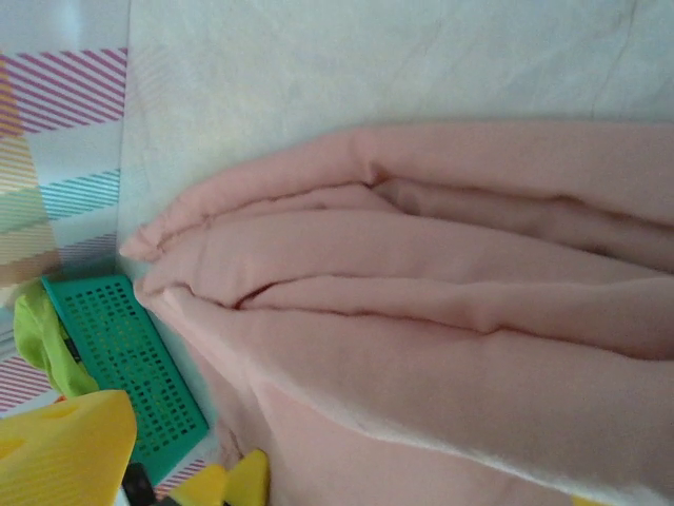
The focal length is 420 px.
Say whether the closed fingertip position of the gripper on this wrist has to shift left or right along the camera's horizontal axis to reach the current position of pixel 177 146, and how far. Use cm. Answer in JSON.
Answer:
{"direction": "left", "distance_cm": 11.4}

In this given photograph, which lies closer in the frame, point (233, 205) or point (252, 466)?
point (233, 205)

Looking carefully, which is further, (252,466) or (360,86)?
(252,466)

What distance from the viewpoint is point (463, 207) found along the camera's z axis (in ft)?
0.431

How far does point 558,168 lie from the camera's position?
0.336 ft

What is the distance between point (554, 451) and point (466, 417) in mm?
24

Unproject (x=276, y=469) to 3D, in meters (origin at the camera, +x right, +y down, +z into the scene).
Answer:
(-0.053, 0.204, 0.390)

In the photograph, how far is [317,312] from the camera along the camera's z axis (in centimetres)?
16.5

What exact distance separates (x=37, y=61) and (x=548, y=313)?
0.338 metres

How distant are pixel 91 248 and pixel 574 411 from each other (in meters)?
0.650

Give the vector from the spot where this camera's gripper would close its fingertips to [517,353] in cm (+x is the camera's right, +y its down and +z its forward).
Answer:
(4.6, -1.0, 1.2)

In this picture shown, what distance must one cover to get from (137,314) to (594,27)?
0.650m

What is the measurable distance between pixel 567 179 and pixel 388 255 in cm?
6.2

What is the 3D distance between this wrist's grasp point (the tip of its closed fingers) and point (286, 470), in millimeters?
321

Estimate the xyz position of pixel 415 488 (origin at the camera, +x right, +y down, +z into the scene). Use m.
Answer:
(0.043, 0.122, 0.213)

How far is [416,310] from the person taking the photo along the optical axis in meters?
0.133

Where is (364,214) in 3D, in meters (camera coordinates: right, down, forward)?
(0.012, -0.015, 0.156)

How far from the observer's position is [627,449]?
0.228ft

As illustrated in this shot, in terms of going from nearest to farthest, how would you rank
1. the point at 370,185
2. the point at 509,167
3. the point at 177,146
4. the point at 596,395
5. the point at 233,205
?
the point at 596,395 → the point at 509,167 → the point at 370,185 → the point at 233,205 → the point at 177,146

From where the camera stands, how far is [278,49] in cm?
17.4

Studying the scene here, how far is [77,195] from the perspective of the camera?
45.1 cm

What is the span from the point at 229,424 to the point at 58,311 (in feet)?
0.942

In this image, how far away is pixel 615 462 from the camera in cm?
7.2

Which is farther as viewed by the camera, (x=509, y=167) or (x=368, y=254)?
(x=368, y=254)

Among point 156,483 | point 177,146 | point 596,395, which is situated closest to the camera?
point 596,395

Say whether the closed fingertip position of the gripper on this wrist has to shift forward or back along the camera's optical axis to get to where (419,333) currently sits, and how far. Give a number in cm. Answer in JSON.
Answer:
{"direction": "forward", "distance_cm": 3.7}

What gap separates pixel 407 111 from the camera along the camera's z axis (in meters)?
0.136
